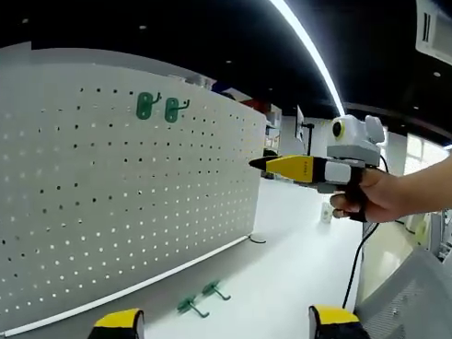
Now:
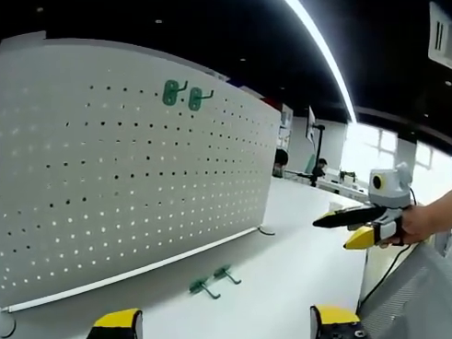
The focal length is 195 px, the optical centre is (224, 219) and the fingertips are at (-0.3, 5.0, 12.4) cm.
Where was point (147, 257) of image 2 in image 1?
[134, 277]
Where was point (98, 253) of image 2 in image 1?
[84, 277]
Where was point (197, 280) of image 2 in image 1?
[185, 298]
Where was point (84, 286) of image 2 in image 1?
[73, 310]
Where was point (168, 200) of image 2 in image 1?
[150, 218]
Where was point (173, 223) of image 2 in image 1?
[158, 241]
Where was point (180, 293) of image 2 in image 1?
[168, 313]
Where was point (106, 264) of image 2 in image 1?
[93, 287]
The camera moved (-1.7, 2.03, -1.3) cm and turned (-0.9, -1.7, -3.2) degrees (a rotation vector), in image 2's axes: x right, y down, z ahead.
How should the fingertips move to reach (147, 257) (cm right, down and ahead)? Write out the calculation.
Same point in image 1: (134, 277)
Lens distortion: too large to triangulate
Depth by eye ~ 33.6 cm
Right of the camera ~ -14.3 cm
Down from the camera ~ 6.9 cm
From the fingertips = (right, down, depth) - fingertips = (-14.3, 6.9, 33.6) - (-0.3, 5.0, 12.4) = (-14.0, 1.9, 21.2) cm
Between the fingers? no
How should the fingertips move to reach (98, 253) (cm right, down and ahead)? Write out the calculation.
Same point in image 1: (84, 277)
Lens distortion: too large to triangulate
Depth by eye ~ 25.7 cm
Right of the camera ~ -20.0 cm
Down from the camera ~ 5.3 cm
From the fingertips = (right, down, depth) - fingertips = (-20.0, 5.3, 25.7) - (-0.3, 5.0, 12.4) = (-19.7, 0.3, 13.3) cm
Between the fingers? no
